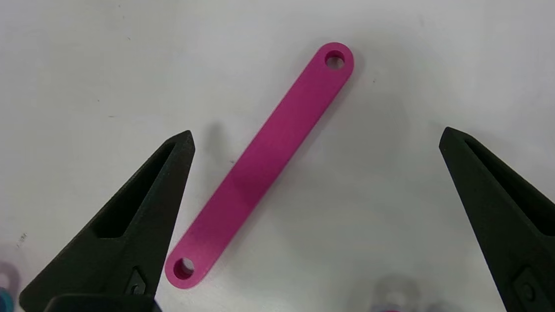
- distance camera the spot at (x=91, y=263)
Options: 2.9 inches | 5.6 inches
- 2.9 inches
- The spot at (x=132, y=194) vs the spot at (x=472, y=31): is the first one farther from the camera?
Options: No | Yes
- No
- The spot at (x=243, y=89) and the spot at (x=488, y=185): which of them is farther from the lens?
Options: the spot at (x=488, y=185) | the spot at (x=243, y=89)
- the spot at (x=243, y=89)
